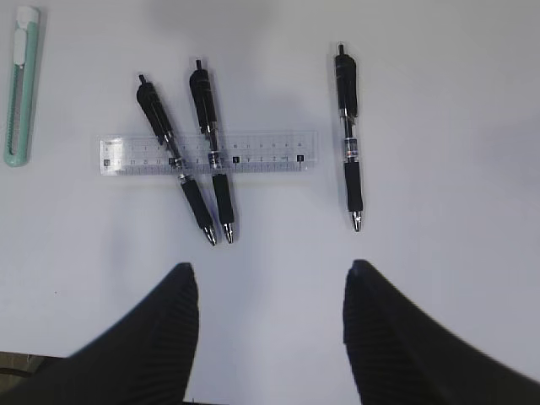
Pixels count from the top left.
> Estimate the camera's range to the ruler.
approx. 32.4 cm
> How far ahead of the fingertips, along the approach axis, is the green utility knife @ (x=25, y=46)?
approx. 25.3 cm
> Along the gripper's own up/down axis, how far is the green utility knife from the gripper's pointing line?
up 3.7 cm
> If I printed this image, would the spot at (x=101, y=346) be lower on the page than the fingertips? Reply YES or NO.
YES
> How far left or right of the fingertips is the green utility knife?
left 18.7 cm
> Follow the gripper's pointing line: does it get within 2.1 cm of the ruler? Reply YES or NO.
NO
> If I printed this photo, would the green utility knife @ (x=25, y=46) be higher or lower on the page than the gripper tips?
higher
